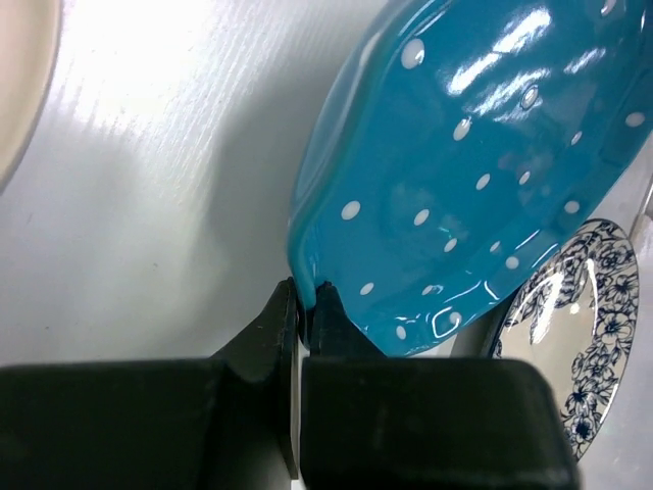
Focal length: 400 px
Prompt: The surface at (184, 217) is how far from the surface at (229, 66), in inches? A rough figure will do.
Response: 2 inches

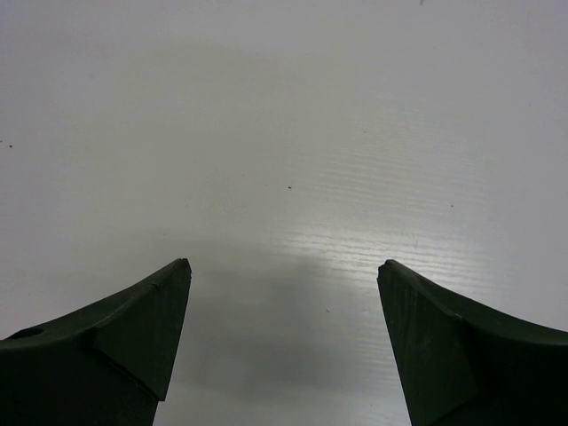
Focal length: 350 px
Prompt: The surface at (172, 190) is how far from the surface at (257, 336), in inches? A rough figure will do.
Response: 5 inches

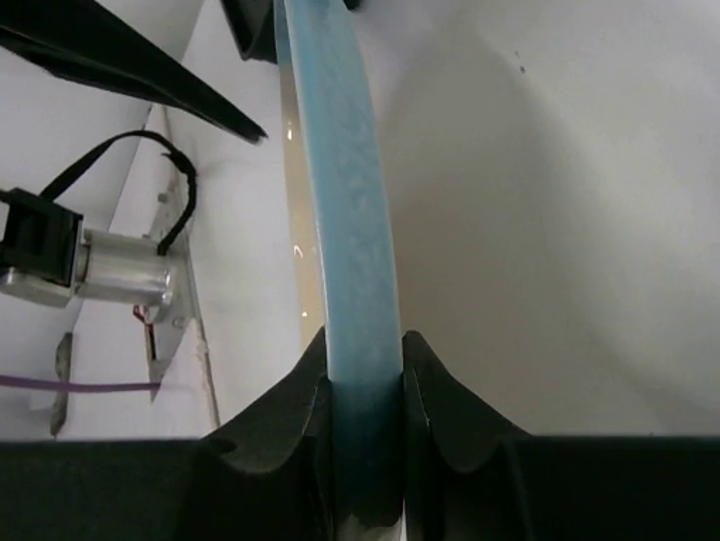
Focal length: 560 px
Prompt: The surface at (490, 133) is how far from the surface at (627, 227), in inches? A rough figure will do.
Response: 3 inches

